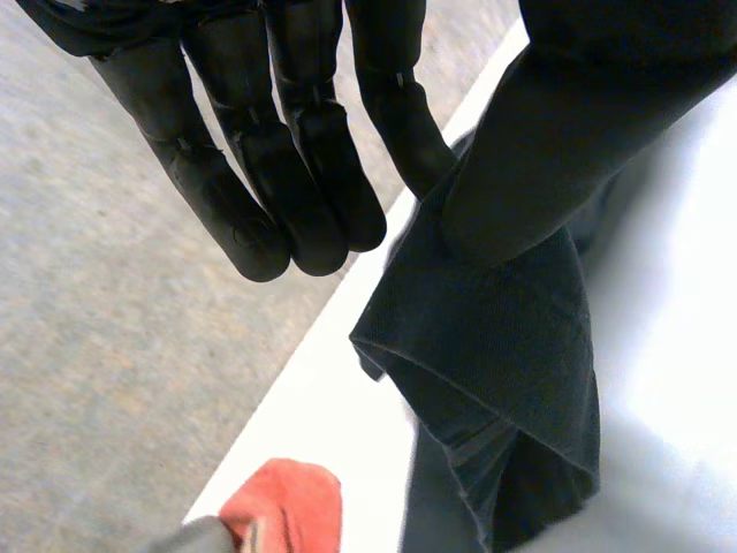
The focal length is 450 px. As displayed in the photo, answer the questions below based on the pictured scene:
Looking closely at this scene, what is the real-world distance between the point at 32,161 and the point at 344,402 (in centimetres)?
46.0

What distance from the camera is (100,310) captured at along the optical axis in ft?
1.859

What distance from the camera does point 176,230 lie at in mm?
604

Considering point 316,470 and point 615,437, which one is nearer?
point 615,437

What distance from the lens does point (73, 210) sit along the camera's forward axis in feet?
1.800

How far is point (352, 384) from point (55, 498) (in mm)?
413

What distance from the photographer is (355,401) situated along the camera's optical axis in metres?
0.447

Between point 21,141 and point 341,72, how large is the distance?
0.438m

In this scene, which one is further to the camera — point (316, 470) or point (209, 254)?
point (209, 254)

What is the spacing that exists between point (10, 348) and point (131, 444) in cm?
18.5

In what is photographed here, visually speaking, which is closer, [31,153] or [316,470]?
[316,470]

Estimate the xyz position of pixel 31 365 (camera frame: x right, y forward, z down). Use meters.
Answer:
(-0.404, 0.535, 0.102)

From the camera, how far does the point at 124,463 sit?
58.9 cm

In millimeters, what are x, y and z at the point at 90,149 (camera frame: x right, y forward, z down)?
(-345, 553, -162)

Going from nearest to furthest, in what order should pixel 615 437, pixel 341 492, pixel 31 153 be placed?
pixel 615 437
pixel 341 492
pixel 31 153

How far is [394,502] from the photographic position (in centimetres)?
32.5

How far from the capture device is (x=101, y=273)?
22.26 inches

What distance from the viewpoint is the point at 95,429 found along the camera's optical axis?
22.43 inches

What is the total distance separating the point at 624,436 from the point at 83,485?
0.623m

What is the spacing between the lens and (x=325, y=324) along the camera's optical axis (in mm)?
658

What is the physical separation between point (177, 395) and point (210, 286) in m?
0.155

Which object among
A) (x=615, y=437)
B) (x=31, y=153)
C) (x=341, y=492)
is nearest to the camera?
(x=615, y=437)

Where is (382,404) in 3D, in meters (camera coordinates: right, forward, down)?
(0.012, 0.410, 0.113)
